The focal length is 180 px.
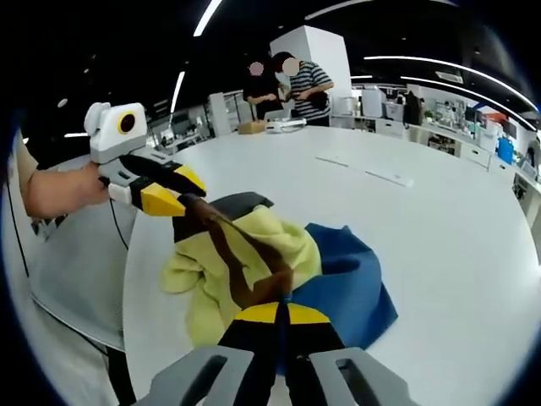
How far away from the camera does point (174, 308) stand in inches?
6.56

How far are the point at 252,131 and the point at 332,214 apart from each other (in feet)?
3.94

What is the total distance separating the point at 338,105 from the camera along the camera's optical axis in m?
2.17

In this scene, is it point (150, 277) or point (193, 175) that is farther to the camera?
point (150, 277)

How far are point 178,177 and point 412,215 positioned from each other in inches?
13.41

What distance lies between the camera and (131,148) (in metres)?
0.16

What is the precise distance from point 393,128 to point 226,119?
4888 millimetres

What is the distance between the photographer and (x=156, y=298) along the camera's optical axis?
179 mm

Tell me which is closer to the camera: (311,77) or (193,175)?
(193,175)

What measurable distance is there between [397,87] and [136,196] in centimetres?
620.7

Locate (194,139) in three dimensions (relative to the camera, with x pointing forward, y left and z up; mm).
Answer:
(4607, 2486, 2402)

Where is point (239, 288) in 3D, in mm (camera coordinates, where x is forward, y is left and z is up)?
(156, 35, -65)

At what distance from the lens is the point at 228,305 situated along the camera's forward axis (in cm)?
14.8

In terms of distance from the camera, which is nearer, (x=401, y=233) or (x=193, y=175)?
(x=193, y=175)

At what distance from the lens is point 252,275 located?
0.17 metres

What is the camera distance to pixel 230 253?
18.0 cm

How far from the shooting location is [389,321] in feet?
0.40
